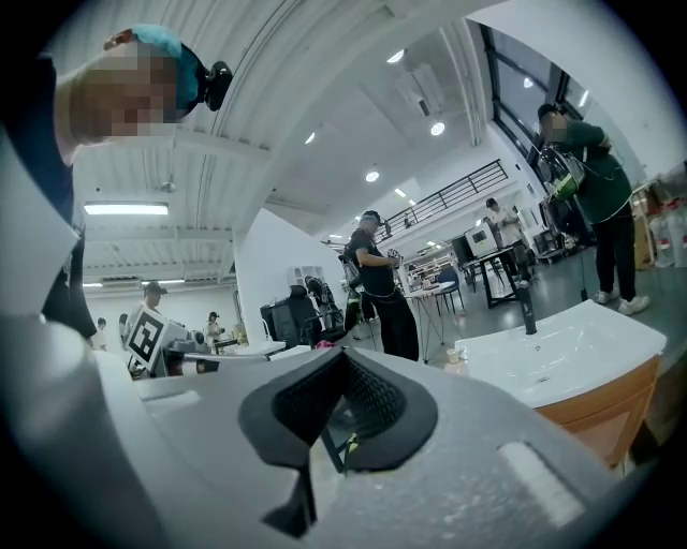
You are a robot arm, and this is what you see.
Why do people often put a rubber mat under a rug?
It helps keep the rug from slipping when someone steps on it.
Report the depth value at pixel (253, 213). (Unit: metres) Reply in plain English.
It's about 2.11 metres away.
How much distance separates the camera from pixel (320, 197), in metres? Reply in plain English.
Somewhere near 6.82 metres.
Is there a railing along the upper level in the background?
Yes, a dark one.
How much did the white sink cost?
The photo can't tell me that.
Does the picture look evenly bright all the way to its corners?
No, the corners fade to black around the rounded wide-angle view.
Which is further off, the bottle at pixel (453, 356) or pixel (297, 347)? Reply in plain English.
Probably pixel (297, 347).
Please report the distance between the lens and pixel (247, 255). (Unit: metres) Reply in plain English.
It's 2.50 metres away.
